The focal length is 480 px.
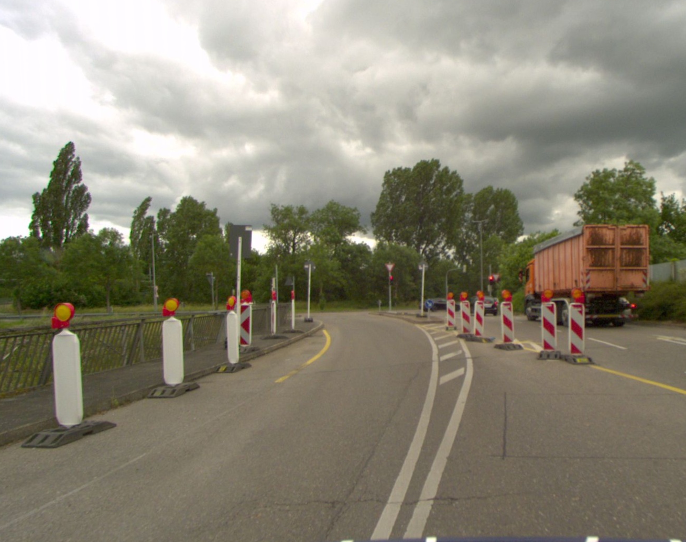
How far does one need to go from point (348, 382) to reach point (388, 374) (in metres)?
0.93

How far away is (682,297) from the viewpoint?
53.0 feet

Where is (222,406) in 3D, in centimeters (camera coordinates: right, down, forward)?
(-177, 211, 774)

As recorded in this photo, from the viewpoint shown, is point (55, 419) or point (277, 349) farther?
point (277, 349)

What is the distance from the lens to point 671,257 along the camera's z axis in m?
37.4

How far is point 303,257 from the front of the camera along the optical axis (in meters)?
69.5

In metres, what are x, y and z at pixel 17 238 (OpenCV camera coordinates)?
(-35.47, -3.40, 62.02)

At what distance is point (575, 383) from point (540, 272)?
14.4 meters

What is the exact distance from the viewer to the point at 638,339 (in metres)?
14.5

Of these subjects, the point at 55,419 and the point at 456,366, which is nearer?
the point at 55,419

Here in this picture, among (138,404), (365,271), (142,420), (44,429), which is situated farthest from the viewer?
(365,271)

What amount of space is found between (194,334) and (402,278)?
61.3m

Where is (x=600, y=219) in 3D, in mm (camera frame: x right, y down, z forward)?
(24598, -4979, 42069)

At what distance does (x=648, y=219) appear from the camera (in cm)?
3817

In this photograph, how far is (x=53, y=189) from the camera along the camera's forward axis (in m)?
91.2

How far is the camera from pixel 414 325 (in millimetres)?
22650

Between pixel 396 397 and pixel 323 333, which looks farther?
pixel 323 333

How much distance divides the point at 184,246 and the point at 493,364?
77823 mm

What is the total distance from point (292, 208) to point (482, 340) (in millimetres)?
61897

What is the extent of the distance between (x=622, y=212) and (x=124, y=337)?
155ft

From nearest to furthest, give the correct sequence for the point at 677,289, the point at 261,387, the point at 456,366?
the point at 261,387 → the point at 456,366 → the point at 677,289

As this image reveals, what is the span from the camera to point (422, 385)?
8.13m

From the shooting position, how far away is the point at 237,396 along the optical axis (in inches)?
334
